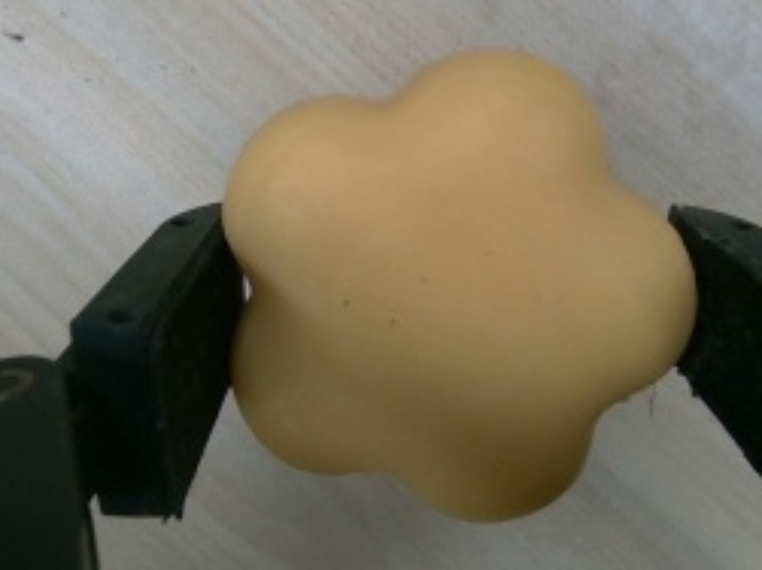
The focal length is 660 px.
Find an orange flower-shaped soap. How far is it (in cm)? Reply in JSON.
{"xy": [472, 277], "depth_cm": 7.6}
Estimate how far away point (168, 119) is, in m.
0.141
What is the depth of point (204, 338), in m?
0.080
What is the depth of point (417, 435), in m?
0.079
